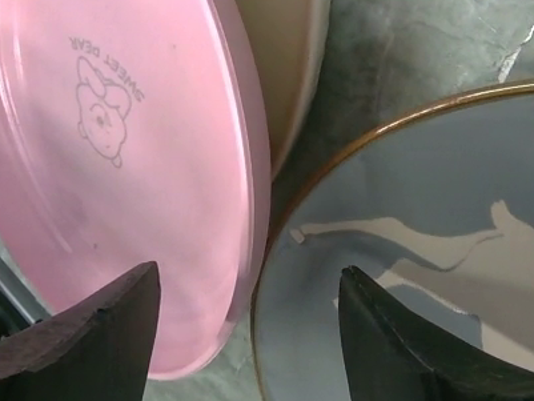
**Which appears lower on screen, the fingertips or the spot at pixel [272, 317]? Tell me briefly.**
In the picture, the spot at pixel [272, 317] appears lower than the fingertips.

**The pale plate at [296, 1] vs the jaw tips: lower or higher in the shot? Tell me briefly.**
In the shot, the pale plate at [296, 1] appears higher than the jaw tips.

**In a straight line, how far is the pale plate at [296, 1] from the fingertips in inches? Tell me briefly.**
3 inches, roughly.

